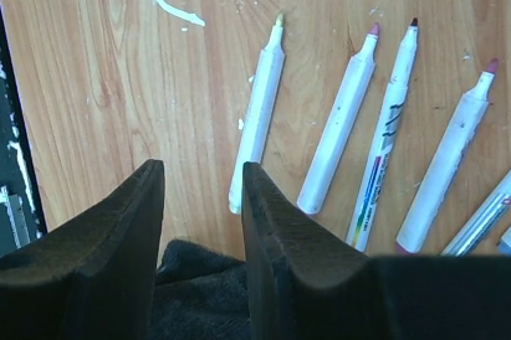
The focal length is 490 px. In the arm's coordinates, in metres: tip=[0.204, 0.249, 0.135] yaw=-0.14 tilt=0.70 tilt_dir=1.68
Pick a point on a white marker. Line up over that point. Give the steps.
White marker: pixel (359, 70)
Spot straight below the gripper: (253, 106)
Gap right in the image ≈ 0.053 m
Gap up in the image ≈ 0.022 m
Image right, in the arm's axes = (cos(yaw), sin(yaw)) = (cos(-0.14), sin(-0.14)) = (0.990, -0.140)
Image up, in the arm's axes = (-sin(yaw), cos(yaw)) = (0.140, 0.990)
Move = gap right × image right + gap up × image up = 0.053 × (0.990, -0.140) + 0.022 × (0.140, 0.990) = (0.056, 0.014) m
Target = tip + move = (0.204, 0.249) + (0.056, 0.014) = (0.260, 0.263) m
Length of the move = √(0.056² + 0.014²) = 0.058 m
Lined up before moving (within 0.02 m)? 0.058 ≥ 0.02, so no
